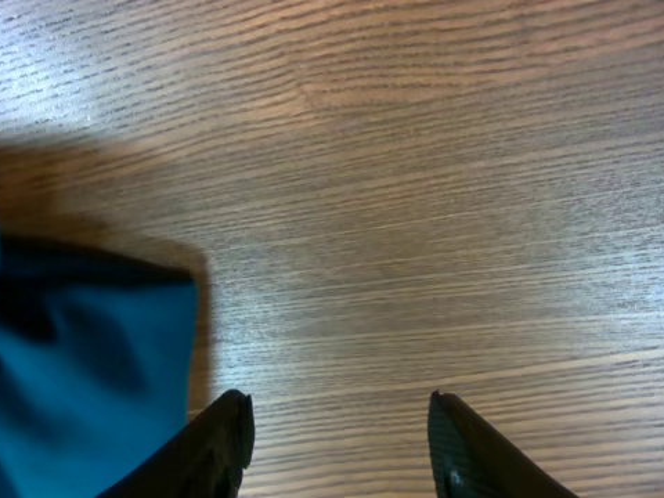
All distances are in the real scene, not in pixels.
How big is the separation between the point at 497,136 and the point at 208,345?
0.149m

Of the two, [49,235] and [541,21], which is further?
[49,235]

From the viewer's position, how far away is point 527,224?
0.166 metres

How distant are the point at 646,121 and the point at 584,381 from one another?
0.111 metres

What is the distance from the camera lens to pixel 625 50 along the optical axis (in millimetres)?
139

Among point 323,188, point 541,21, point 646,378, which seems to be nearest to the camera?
point 541,21

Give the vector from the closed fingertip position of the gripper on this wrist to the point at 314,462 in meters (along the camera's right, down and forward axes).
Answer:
(-0.010, 0.075, 0.134)

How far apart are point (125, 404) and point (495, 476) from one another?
0.547 feet

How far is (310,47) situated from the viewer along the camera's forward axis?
148 millimetres

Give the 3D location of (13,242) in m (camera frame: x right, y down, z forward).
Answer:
(-0.135, -0.003, 0.190)

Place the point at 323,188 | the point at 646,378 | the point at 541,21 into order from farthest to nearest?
the point at 646,378
the point at 323,188
the point at 541,21

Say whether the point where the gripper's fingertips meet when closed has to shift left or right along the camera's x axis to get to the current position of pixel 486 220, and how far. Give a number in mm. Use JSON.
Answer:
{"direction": "right", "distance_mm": 56}

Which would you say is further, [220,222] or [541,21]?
[220,222]

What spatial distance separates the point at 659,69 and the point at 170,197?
0.574 ft

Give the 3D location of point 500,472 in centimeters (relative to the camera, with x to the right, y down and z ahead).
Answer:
(2.3, 3.0, 6.0)

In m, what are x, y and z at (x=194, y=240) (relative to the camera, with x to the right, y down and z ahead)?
(-0.055, -0.004, 0.182)

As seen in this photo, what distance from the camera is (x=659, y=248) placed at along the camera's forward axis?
165mm

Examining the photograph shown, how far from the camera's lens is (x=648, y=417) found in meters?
0.198

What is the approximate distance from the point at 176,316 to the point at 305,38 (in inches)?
4.65

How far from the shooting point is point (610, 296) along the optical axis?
0.175 metres

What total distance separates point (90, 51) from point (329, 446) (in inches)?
7.77

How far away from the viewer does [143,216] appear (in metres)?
0.180

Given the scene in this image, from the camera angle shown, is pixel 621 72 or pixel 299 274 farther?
pixel 299 274

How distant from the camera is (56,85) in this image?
161 mm

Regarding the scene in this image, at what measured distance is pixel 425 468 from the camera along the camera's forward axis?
0.224 metres

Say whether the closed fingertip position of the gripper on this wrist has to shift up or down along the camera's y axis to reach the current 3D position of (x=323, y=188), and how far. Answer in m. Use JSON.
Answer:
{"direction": "up", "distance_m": 0.057}

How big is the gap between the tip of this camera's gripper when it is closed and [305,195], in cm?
9.3
